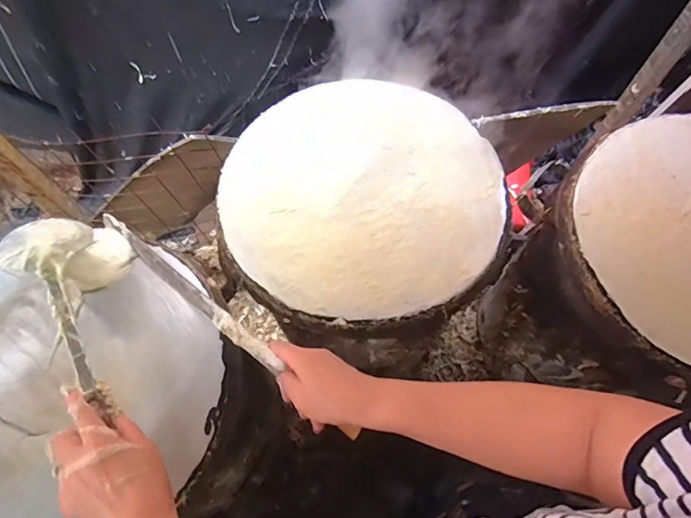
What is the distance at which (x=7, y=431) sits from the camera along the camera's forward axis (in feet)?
1.595

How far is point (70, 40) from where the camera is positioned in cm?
109.7

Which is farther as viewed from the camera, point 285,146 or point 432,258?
point 285,146

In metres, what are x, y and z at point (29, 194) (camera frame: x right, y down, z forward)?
(-0.682, -0.140, 0.992)

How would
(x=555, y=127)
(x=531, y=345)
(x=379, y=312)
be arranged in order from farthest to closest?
(x=555, y=127)
(x=531, y=345)
(x=379, y=312)

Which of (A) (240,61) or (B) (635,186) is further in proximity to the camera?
(A) (240,61)

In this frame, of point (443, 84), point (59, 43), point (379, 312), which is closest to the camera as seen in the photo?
point (379, 312)

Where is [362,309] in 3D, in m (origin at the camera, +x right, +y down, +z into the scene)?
(0.020, 0.060, 0.546)

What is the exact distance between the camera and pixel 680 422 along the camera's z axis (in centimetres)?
29.8

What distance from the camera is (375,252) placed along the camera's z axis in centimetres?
57.0

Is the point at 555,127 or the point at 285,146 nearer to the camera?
the point at 285,146

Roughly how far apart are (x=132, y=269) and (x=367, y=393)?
340 millimetres

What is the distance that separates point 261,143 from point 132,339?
0.307 m

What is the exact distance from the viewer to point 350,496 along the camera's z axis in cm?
121.7

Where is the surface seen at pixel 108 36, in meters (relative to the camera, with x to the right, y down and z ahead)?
(-0.563, -0.529, 1.095)

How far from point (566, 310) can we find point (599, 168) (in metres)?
0.194

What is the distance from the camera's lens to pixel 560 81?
1559mm

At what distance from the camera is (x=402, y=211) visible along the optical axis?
59.4cm

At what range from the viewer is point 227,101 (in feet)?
4.282

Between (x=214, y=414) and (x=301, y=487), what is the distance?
0.852 m

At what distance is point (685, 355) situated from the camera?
0.518m

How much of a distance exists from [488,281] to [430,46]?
0.315m

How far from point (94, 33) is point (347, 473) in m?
1.263
